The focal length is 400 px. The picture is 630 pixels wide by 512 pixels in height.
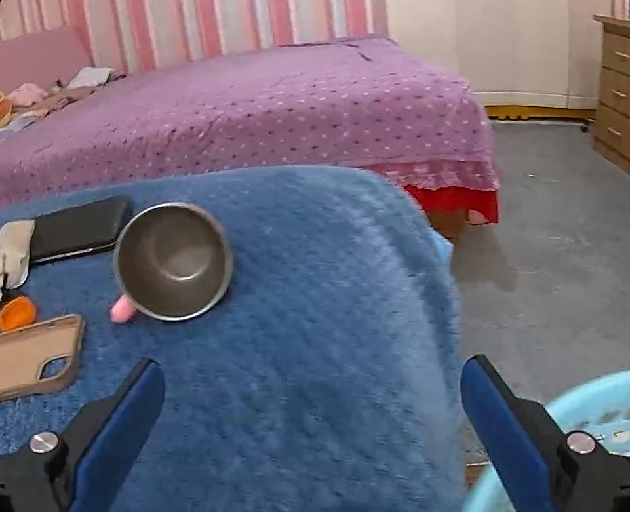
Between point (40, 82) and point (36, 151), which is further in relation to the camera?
point (40, 82)

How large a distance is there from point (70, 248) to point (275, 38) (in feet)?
8.71

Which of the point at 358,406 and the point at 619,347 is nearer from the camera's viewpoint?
the point at 358,406

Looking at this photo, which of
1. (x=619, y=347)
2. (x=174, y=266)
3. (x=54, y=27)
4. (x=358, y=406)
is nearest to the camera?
(x=358, y=406)

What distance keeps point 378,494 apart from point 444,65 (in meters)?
2.36

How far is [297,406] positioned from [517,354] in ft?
2.52

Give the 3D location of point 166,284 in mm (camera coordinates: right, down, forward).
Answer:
(-113, 22, 292)

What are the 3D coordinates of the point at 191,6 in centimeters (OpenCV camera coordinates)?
(-87.8, -176.9, 237.8)

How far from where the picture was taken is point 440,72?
3.162ft

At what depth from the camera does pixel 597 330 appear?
2.639 feet

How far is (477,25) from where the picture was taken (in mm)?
1914

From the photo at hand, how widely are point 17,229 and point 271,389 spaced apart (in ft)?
1.10

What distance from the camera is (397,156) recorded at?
37.42 inches

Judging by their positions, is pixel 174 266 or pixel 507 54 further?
pixel 507 54

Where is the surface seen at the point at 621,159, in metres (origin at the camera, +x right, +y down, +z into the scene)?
(1.499, -0.457, 1.512)

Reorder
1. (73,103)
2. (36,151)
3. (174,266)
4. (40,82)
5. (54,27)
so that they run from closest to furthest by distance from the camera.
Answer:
(174,266) → (36,151) → (73,103) → (40,82) → (54,27)

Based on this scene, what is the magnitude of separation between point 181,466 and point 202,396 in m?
0.04

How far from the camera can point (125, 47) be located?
98.99 inches

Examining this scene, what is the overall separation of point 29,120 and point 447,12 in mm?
2289

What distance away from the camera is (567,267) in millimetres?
1013

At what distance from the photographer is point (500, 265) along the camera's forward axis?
1.07 metres

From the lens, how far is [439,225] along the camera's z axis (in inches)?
43.04

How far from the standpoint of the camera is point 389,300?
0.898 feet
